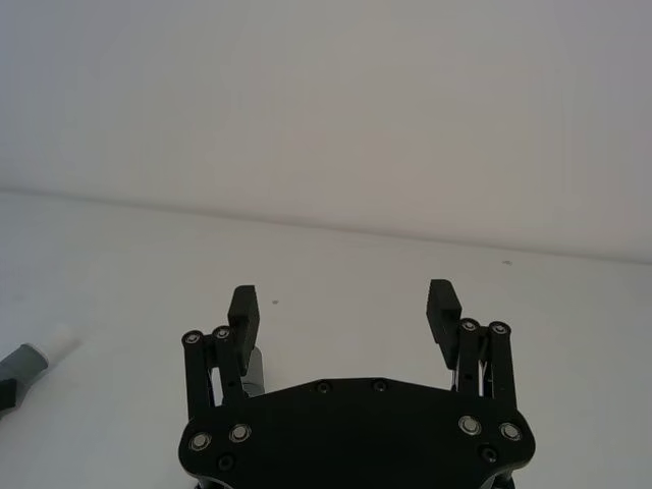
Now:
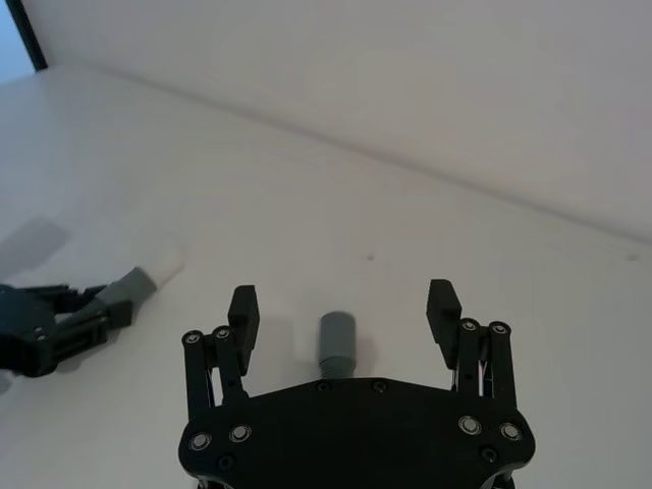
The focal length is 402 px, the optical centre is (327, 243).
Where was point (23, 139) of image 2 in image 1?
out of view
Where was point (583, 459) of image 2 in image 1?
hidden
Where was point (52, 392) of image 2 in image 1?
out of view
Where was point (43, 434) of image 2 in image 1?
out of view
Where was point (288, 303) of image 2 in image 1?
hidden
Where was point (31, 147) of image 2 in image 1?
out of view
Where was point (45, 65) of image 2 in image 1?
out of view
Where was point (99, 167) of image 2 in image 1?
out of view
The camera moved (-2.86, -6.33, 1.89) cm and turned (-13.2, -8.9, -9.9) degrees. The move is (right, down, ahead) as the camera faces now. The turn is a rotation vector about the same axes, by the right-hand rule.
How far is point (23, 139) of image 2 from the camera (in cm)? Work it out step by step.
In image 1: out of view, so can't triangulate
Estimated depth ≈ 51.2 cm
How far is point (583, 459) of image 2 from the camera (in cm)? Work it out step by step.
In image 1: hidden, so can't triangulate
Estimated depth ≈ 28.8 cm
